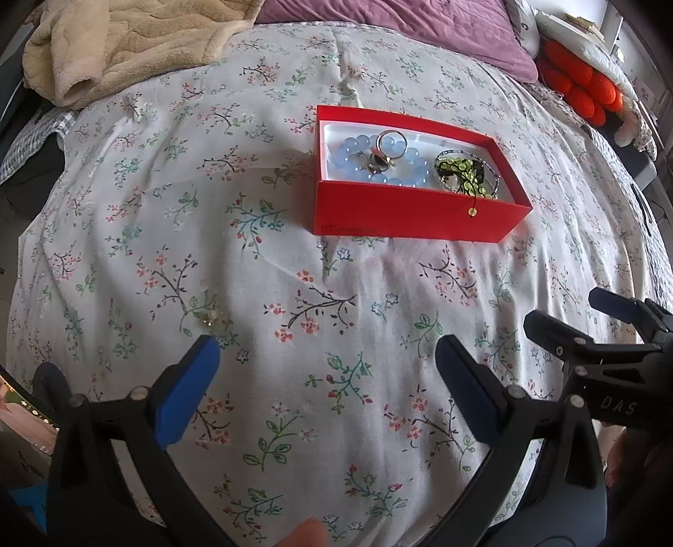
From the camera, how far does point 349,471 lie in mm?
120

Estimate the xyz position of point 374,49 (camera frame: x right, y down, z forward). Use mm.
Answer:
(76, -338, 296)

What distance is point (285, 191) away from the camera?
0.200m

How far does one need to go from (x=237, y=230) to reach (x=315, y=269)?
6.4 cm

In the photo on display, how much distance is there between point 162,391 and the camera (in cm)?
6.3

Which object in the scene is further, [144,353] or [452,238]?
[452,238]

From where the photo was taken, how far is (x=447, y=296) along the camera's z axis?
0.180 m

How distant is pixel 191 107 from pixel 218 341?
304 mm

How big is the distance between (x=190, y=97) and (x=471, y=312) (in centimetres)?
43.4

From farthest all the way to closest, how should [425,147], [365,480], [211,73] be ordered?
[211,73], [425,147], [365,480]

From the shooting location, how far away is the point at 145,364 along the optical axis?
138mm

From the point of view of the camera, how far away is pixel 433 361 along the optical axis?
0.159m

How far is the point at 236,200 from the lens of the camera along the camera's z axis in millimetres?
190

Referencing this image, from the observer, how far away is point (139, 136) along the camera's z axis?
0.255 meters

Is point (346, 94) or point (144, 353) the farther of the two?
point (346, 94)

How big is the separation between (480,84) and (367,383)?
49.9cm

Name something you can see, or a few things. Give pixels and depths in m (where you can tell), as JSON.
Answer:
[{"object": "blue bead bracelet", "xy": [378, 162]}, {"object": "red box", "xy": [416, 197], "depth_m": 0.156}, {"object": "small pale earring", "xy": [208, 319], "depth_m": 0.156}, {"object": "purple pillow", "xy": [414, 17]}, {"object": "green bead bracelet", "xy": [460, 172]}, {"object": "beige blanket", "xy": [125, 42]}]

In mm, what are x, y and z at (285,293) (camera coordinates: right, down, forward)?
(-27, 19, 169)
